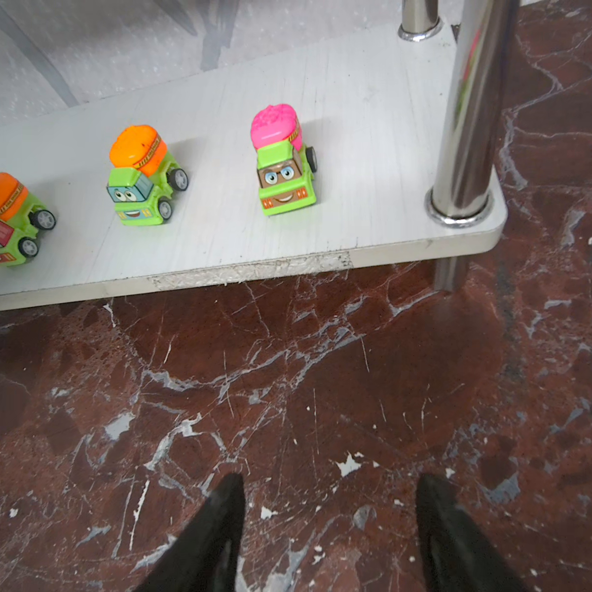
object width the orange-topped lime truck at <145, 177> (millimetres) = 45
range to the orange-topped lime truck at <145, 177> (millimetres) = 191
